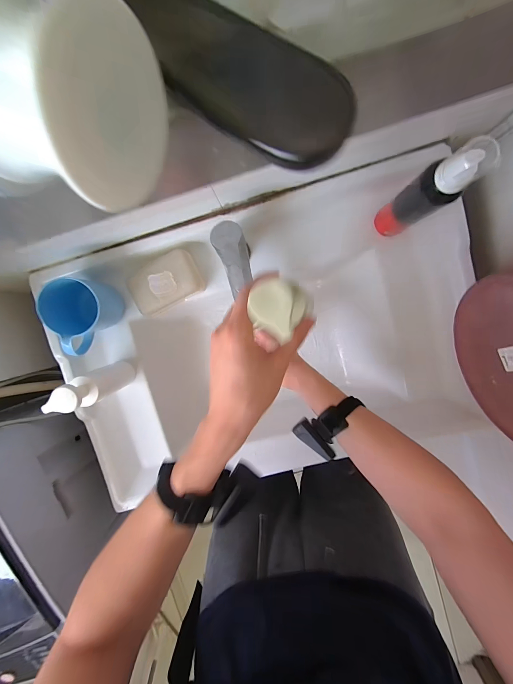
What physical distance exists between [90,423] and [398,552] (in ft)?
1.860

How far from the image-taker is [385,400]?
1.855ft

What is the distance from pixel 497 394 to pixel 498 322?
0.112 meters

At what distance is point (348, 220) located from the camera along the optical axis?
0.491m

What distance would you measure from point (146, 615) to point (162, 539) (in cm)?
8.4

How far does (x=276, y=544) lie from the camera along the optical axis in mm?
476

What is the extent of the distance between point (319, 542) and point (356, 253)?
487 mm

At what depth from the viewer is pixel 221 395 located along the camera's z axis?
27.0 centimetres

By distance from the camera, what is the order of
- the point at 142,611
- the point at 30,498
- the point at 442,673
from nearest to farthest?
the point at 142,611, the point at 442,673, the point at 30,498

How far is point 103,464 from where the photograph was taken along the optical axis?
542mm

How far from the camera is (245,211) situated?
1.507 feet

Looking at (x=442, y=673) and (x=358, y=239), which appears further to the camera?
(x=358, y=239)

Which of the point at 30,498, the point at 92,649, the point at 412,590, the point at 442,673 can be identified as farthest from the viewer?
the point at 30,498

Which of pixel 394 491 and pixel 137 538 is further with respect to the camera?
pixel 394 491

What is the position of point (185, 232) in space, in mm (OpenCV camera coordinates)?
(-117, -179, 471)

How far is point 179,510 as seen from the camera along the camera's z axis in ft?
0.880

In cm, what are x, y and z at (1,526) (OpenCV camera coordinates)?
(-37.0, 26.7, 41.8)

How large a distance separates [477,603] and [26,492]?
596 mm

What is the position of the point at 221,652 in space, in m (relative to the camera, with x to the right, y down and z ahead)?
(-0.044, 0.390, 0.361)

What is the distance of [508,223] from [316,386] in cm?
38.9

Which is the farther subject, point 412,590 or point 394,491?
point 412,590

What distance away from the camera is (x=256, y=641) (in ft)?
1.103

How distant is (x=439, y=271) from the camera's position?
1.545ft
